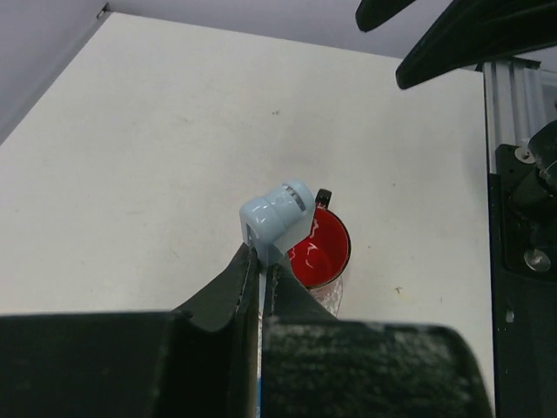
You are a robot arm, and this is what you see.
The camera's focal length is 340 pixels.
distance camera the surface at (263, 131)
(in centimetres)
51.6 cm
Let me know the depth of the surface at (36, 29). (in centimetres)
56.4 cm
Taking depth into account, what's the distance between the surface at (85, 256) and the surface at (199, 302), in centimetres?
40.2 cm
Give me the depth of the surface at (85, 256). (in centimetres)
42.0 cm
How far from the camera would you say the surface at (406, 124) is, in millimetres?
522 mm
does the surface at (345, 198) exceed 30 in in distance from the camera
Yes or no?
no
